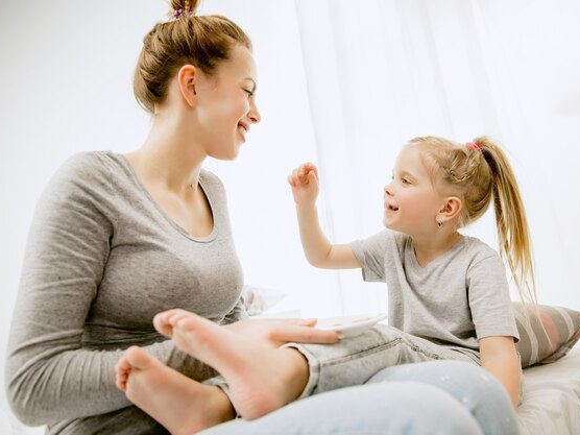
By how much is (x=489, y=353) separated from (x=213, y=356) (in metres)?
0.62

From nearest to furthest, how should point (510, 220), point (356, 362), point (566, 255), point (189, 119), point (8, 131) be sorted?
point (356, 362) → point (189, 119) → point (510, 220) → point (566, 255) → point (8, 131)

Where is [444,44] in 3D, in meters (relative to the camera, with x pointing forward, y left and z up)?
(1.98, -0.60, 0.67)

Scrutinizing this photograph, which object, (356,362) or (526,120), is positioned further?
(526,120)

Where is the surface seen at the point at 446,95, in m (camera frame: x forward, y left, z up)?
(1.96, -0.60, 0.47)

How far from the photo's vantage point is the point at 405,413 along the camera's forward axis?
554 mm

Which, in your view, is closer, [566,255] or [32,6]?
[566,255]

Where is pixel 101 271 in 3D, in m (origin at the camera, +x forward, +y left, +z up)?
(0.83, 0.31, -0.09)

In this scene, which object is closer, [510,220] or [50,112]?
[510,220]

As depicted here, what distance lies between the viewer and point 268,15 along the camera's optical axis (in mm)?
2466

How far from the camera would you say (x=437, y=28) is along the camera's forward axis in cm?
200

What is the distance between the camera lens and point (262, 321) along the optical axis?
32.8 inches

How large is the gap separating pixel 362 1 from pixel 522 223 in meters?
1.39

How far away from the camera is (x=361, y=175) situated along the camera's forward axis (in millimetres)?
2208

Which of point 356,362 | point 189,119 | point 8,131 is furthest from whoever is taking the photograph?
point 8,131

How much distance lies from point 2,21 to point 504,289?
2294mm

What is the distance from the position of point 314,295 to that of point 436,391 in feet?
5.86

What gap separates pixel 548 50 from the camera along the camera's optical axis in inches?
70.2

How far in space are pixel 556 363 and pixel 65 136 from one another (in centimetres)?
206

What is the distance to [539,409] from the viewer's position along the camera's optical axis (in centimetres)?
98

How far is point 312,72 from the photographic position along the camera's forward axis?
2.33 metres

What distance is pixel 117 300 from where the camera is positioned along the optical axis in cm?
84

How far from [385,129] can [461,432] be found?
175 centimetres
